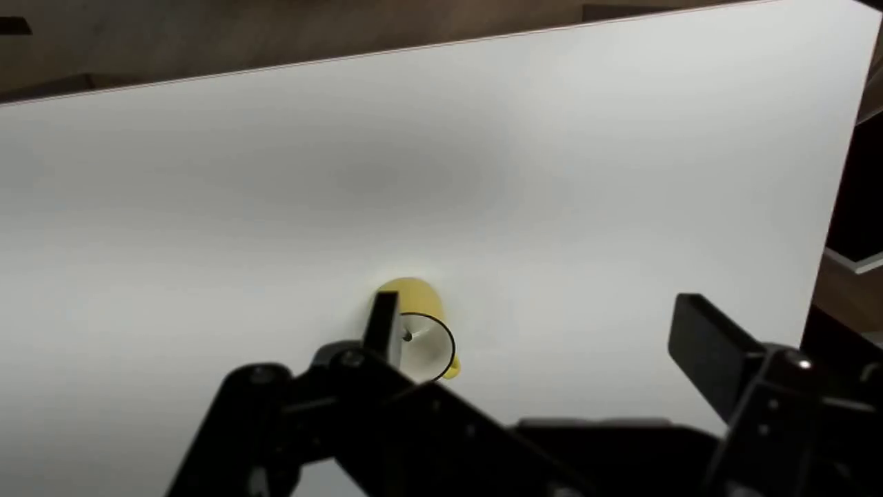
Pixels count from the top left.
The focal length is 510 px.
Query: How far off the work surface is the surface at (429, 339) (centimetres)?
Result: 2.9
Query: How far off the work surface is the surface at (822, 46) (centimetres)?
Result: 0.0
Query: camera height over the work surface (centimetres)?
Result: 51.4
